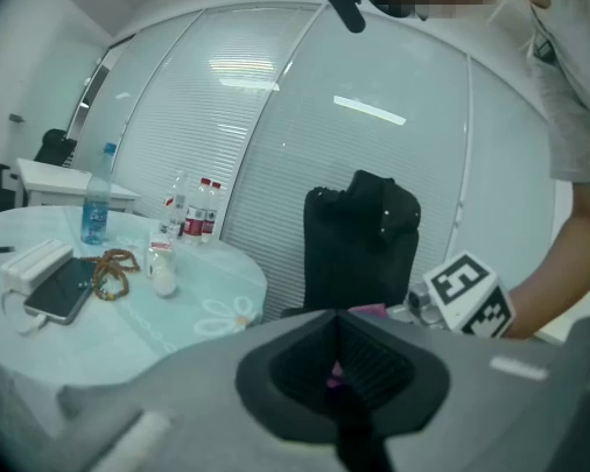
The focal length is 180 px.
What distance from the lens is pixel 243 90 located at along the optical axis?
79.1 cm

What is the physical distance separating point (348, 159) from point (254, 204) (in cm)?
48.7

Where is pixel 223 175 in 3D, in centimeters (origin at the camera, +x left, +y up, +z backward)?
(35.9, 29.2, -82.8)

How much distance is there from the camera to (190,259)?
1.549 ft

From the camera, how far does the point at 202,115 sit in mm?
835

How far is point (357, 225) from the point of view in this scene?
23.13 inches

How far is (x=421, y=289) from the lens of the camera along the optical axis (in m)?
0.163

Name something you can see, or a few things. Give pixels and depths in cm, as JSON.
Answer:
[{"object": "chair", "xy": [360, 237], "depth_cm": 59.8}]

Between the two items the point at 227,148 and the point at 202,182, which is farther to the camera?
the point at 227,148

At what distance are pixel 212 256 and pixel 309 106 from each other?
0.804m

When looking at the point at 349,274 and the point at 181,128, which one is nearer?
the point at 349,274

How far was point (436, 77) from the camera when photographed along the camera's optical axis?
60.6 cm

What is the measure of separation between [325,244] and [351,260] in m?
0.112

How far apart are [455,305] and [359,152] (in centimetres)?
79.3

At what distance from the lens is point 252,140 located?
804 mm

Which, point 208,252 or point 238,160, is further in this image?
point 238,160

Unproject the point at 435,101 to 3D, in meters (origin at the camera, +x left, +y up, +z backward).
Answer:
(-0.761, 0.762, -0.632)

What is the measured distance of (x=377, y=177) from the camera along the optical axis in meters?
0.597
